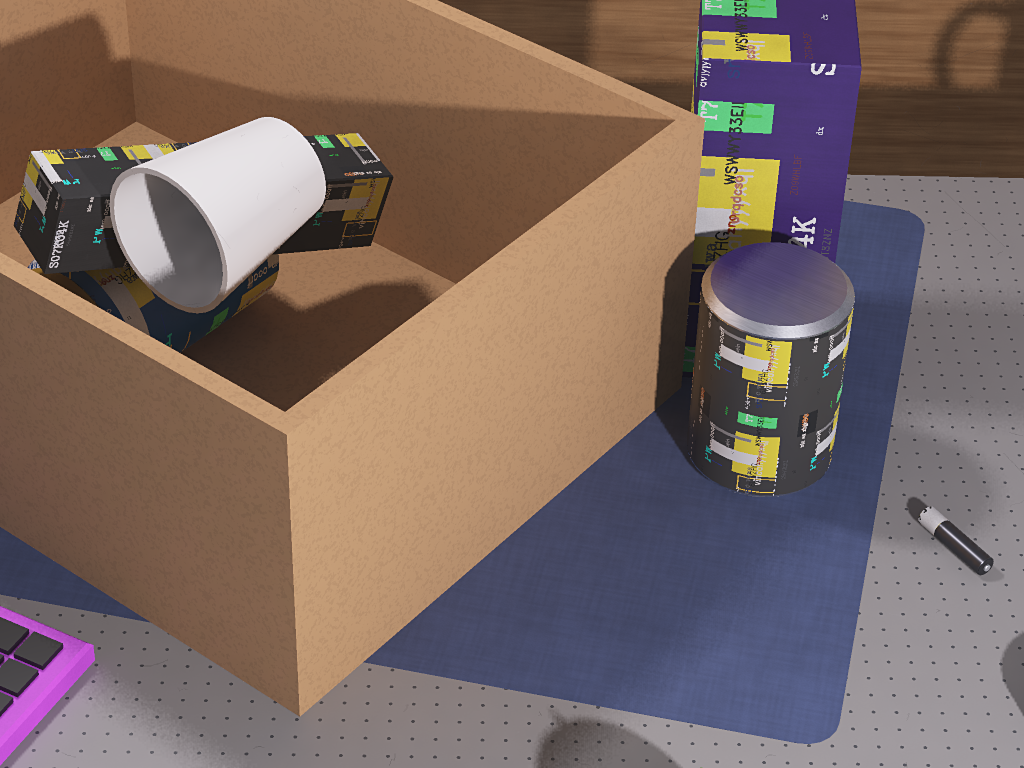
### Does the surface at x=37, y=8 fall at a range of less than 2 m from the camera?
yes

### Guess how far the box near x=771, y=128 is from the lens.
It's roughly 1.2 m from the lens.

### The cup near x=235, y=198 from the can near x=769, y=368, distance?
Best guess: 0.3 m.

